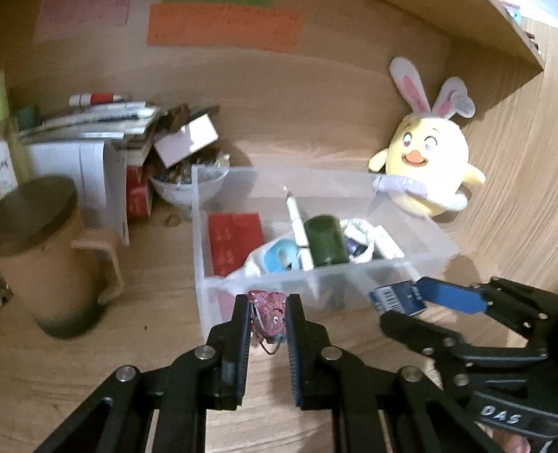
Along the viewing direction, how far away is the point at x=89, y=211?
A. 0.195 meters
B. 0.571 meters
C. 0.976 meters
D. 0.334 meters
A
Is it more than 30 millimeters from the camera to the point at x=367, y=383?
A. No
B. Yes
B
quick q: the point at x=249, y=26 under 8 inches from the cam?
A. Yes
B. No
B
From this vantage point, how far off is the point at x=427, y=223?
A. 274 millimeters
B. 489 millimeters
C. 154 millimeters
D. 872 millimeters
A
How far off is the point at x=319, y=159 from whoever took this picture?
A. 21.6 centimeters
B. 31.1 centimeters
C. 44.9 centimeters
C
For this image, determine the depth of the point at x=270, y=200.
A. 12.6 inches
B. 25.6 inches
A
